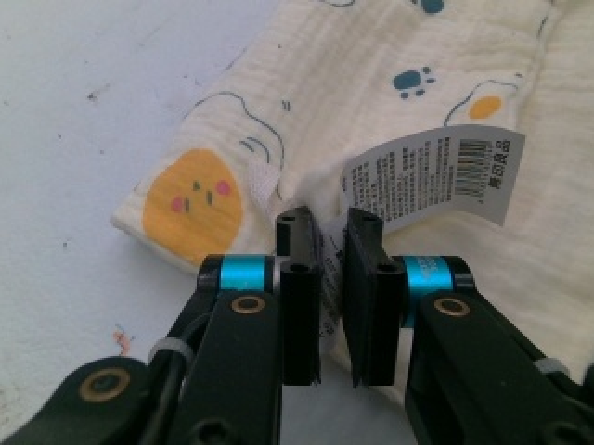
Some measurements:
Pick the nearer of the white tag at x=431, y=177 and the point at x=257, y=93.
The white tag at x=431, y=177
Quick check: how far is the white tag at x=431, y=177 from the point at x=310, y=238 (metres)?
0.041 metres
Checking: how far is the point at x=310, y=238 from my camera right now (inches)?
3.5 inches
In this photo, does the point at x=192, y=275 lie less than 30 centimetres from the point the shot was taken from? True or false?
True
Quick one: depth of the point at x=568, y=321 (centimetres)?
11.2 centimetres
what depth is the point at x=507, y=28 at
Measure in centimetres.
17.2 centimetres
